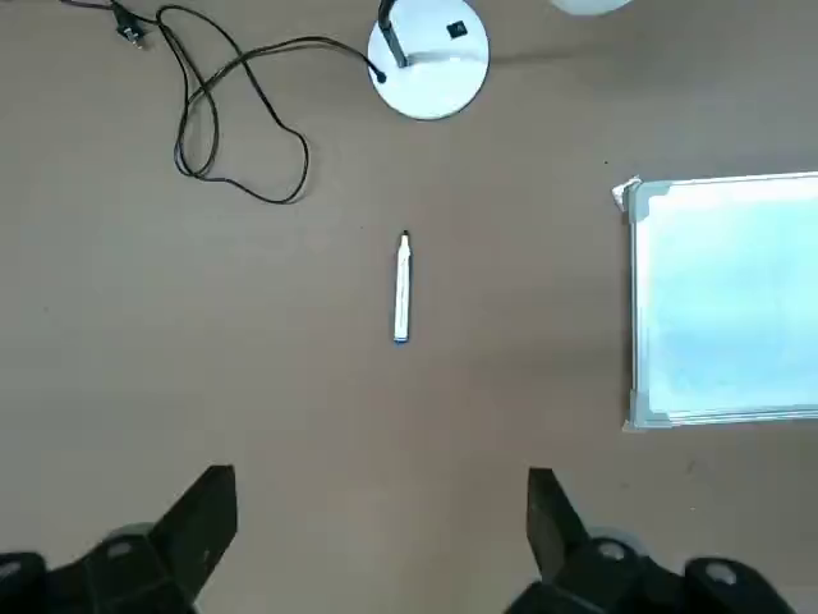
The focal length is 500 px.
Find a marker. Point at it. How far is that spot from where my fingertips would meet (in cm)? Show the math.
Where the fingertips would meet: pixel (384, 475), depth ~ 15.6 cm
Marker: pixel (401, 288), depth ~ 60.3 cm
Forward = object depth - fingertip depth = 60.3 - 15.6 = 44.7 cm
Right of the fingertips ~ -0.3 cm
Down from the fingertips ~ -8.2 cm
Distance = sqrt(forward**2 + right**2 + down**2) = sqrt(44.7**2 + (-0.3)**2 + (-8.2)**2) = 45.4 cm
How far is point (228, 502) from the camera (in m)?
0.135
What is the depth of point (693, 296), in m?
0.586
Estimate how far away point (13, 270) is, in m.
0.626
